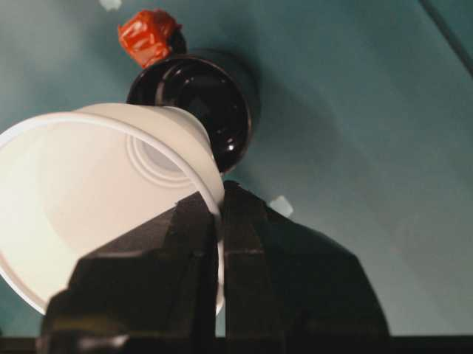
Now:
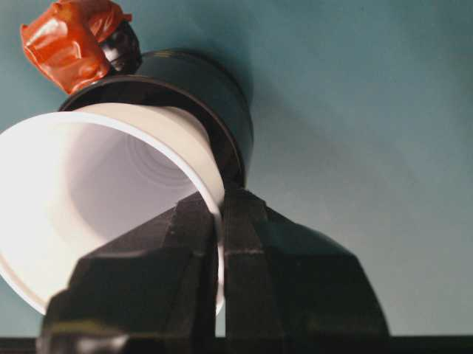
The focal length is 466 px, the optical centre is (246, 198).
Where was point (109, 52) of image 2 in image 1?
[168, 45]
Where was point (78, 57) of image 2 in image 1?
[153, 43]
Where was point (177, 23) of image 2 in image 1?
[210, 31]
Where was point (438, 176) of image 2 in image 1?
[397, 139]
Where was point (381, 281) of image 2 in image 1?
[361, 224]
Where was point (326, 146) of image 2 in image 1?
[314, 117]
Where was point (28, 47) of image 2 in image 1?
[123, 37]
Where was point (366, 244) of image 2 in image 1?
[348, 194]
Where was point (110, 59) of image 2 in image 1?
[169, 48]
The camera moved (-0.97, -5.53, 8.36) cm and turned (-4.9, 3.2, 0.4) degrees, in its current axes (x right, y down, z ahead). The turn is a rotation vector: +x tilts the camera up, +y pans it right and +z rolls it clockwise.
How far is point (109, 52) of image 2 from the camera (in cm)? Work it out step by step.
Same point in image 1: (168, 45)
Lens distortion: small
Corrected for the turn = (168, 45) rotated by (4.9, -3.2, -0.4) degrees = (137, -2)
Disparity in y = -2 - 52 = -54 px
Pixels from centre = -2 - 198 = -200 px
Depth = (focal length × move down - pixels from centre × move ahead) / disparity = (466 × (-5.53) - (-200) × 8.36) / (-54) = (-2576.98 - (-1672)) / (-54) = -904.98 / (-54) = 16.8 cm
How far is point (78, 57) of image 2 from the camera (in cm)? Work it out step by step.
Same point in image 1: (153, 43)
Lens distortion: small
Corrected for the turn = (153, 43) rotated by (4.9, -3.2, -0.4) degrees = (121, -4)
Disparity in y = -4 - 57 = -61 px
Pixels from centre = -4 - 198 = -202 px
Depth = (focal length × move down - pixels from centre × move ahead) / disparity = (466 × (-5.53) - (-202) × 8.36) / (-61) = (-2576.98 - (-1688.72)) / (-61) = -888.26 / (-61) = 14.6 cm
